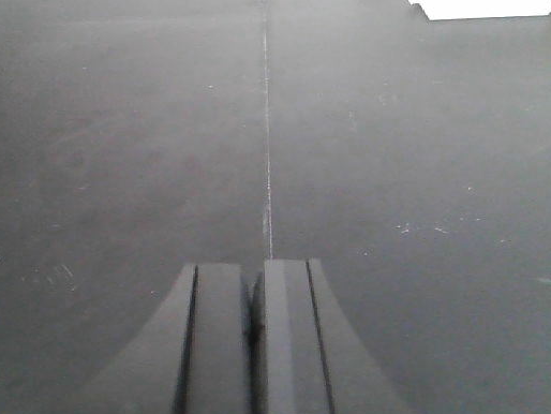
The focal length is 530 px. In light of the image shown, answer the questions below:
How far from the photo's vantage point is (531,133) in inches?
15.90

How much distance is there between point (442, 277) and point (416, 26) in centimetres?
35.4

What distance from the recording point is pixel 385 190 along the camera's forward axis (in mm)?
356

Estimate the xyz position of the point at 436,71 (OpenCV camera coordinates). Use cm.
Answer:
(14.7, -12.4, 48.2)

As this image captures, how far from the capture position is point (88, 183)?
36.6cm

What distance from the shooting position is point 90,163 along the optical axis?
38.4cm

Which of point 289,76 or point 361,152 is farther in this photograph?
point 289,76

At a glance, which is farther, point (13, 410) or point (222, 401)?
point (13, 410)

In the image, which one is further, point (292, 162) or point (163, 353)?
point (292, 162)

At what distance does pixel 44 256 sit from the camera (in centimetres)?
31.3

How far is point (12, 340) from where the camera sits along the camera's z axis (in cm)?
27.0

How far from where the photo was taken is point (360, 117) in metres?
0.426

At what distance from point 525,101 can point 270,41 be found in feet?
0.817

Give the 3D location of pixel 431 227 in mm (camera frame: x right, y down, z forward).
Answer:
(95, 12, 329)

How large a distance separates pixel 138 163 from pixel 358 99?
193 mm

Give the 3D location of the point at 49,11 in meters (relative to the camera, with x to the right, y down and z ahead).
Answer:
(-0.278, -0.241, 0.625)

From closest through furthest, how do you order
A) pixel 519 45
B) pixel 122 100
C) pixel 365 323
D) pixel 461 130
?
pixel 365 323
pixel 461 130
pixel 122 100
pixel 519 45

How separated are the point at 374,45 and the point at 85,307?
38.4 centimetres

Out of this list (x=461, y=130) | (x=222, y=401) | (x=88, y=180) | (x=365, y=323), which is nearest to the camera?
(x=222, y=401)

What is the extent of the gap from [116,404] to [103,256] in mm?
254

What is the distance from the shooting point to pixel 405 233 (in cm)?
32.5

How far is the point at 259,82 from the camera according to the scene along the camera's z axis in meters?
0.476

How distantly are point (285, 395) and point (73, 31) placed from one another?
1.944 ft
